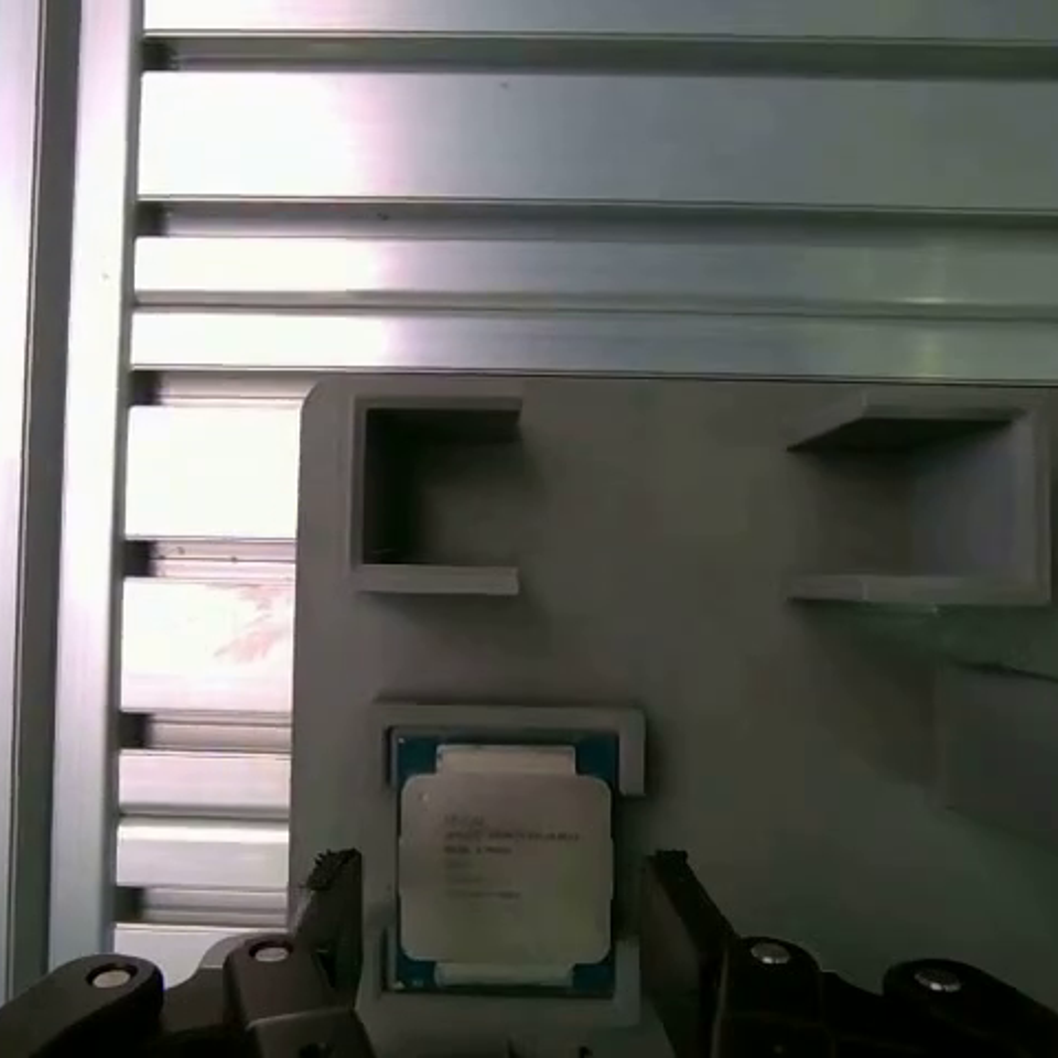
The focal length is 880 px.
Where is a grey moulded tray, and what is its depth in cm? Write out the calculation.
Pixel: (924, 486)
Edges: (799, 498), (1048, 498)
Apparent size = 1048 - 799 = 249 px
Real size ≈ 4.9 cm
Distance = focal length × real size / apparent size = 880 × 4.9 / 249 = 17.3 cm
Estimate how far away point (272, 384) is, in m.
0.205
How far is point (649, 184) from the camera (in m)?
0.201
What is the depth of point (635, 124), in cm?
20.2
